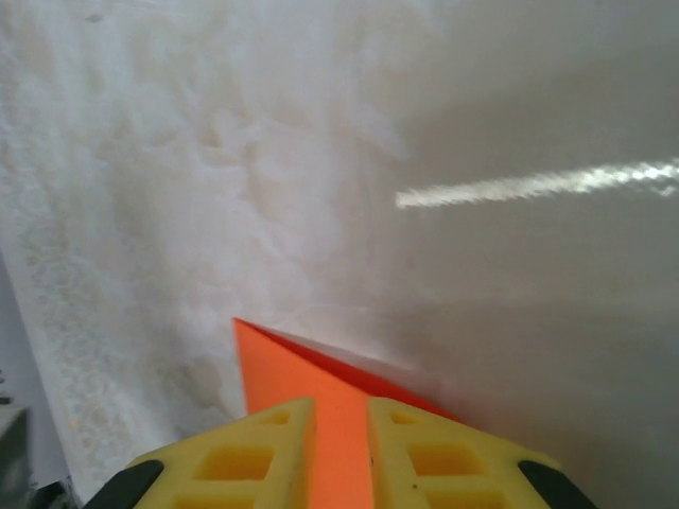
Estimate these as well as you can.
<question>Which one is closer up, the sheet at (275, 366) or pixel (50, 214)?</question>
<answer>sheet at (275, 366)</answer>
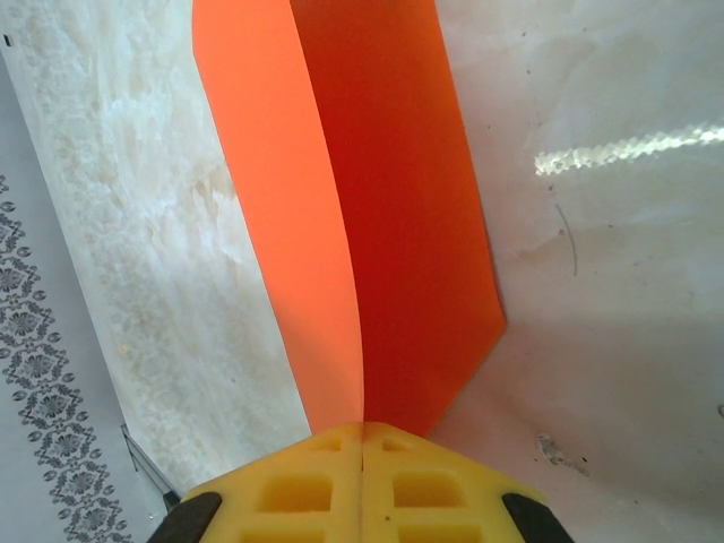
<question>Which one is closer up, the folded orange sheet at (385, 226) or pixel (20, 117)?</question>
<answer>folded orange sheet at (385, 226)</answer>
